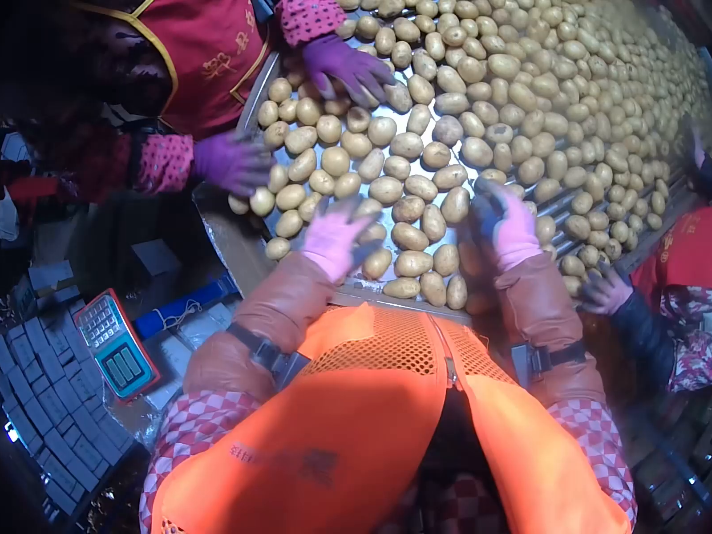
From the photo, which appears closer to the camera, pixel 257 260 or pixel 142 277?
pixel 257 260

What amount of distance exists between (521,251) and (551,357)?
15.3 cm

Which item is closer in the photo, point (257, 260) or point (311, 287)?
point (311, 287)

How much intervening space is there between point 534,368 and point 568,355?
5.1 cm

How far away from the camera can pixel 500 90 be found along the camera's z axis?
0.40 meters

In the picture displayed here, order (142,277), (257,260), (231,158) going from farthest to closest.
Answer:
(142,277), (257,260), (231,158)

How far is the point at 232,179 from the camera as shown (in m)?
0.47

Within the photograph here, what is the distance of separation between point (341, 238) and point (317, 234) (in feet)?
0.14

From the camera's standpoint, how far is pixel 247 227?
0.78 metres

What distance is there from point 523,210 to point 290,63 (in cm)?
51.8

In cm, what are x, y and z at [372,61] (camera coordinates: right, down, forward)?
(2.2, -35.1, 37.3)

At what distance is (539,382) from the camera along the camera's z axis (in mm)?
275

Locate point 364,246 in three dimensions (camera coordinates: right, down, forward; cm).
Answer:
(1.5, -3.6, 48.9)

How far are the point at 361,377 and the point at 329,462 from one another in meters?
0.09

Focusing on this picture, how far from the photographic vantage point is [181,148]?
378mm

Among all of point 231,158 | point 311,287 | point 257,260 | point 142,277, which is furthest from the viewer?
point 142,277

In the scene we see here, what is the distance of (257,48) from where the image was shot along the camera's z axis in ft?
1.23

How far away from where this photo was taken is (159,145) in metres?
0.35

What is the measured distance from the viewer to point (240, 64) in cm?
36.3

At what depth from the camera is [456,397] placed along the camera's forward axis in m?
0.20

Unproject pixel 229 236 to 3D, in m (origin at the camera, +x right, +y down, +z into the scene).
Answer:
(-0.363, -0.084, 0.723)

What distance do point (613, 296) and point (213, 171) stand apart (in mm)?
850
